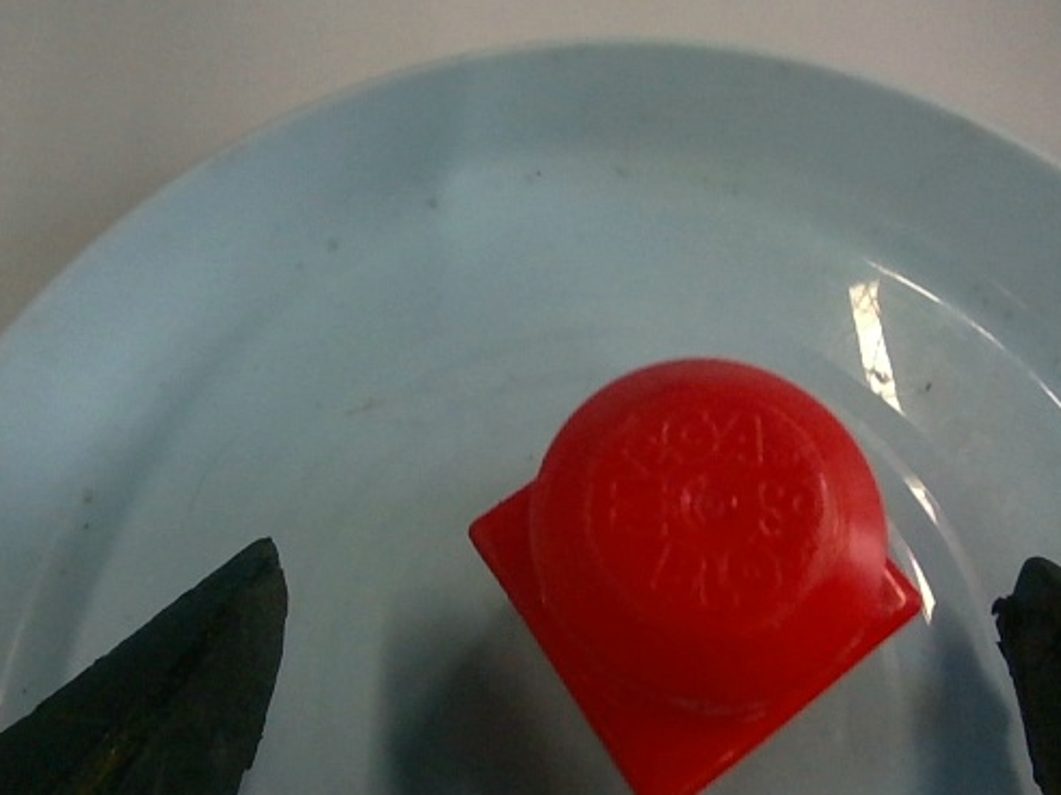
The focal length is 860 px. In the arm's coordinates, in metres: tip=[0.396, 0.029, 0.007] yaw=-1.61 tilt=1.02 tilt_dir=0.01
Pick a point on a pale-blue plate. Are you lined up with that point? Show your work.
Pale-blue plate: at (290, 320)
Where the gripper would land if it went straight down: (642, 573)
Offset right in the picture ~ -0.052 m
Offset up in the picture ~ 0.041 m
Picture right, in the arm's axes = (cos(yaw), sin(yaw)) = (cos(-1.61), sin(-1.61)) = (-0.039, -0.999)
Picture up, in the arm's axes = (-sin(yaw), cos(yaw)) = (0.999, -0.039)
Move = offset right * picture right + offset up * picture up = -0.052 * (-0.039, -0.999) + 0.041 * (0.999, -0.039) = (0.043, 0.050) m
New position = tip + move = (0.396, 0.029) + (0.043, 0.050) = (0.439, 0.079) m
Distance to move = sqrt(0.043**2 + 0.050**2) = 0.066 m
Lined up (within 0.02 m)? 0.066 >= 0.02, so no
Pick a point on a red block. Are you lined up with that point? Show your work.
Red block: at (703, 567)
Where the gripper would land if it went straight down: (642, 573)
Offset right in the picture ~ 0.005 m
Offset up in the picture ~ -0.007 m
Picture right, in the arm's axes = (cos(yaw), sin(yaw)) = (cos(-1.61), sin(-1.61)) = (-0.039, -0.999)
Picture up, in the arm's axes = (-sin(yaw), cos(yaw)) = (0.999, -0.039)
Move = offset right * picture right + offset up * picture up = 0.005 * (-0.039, -0.999) + (-0.007) * (0.999, -0.039) = (-0.007, -0.005) m
New position = tip + move = (0.396, 0.029) + (-0.007, -0.005) = (0.389, 0.024) m
Distance to move = sqrt((-0.007)**2 + (-0.005)**2) = 0.009 m
Lined up (within 0.02 m)? 0.009 < 0.02, so yes
